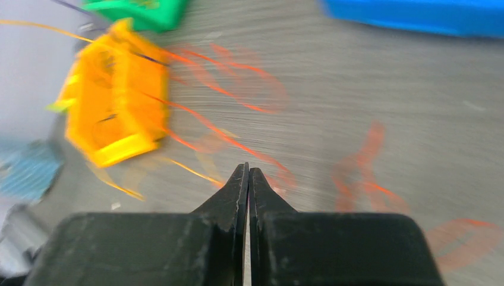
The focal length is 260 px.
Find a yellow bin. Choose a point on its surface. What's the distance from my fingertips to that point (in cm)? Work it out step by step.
Where the fingertips would meet: at (248, 173), depth ≈ 14.9 cm
Yellow bin: at (117, 83), depth ≈ 31.9 cm
Ahead = object depth − fingertip depth = 31.9 − 14.9 = 17.0 cm
Right of the fingertips ≈ -16.7 cm
Down from the fingertips ≈ -9.3 cm
Total distance = √(ahead² + right² + down²) = √(17.0² + (-16.7)² + (-9.3)²) = 25.6 cm
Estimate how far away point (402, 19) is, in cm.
20.6
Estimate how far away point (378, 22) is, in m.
0.222
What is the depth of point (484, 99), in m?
0.190
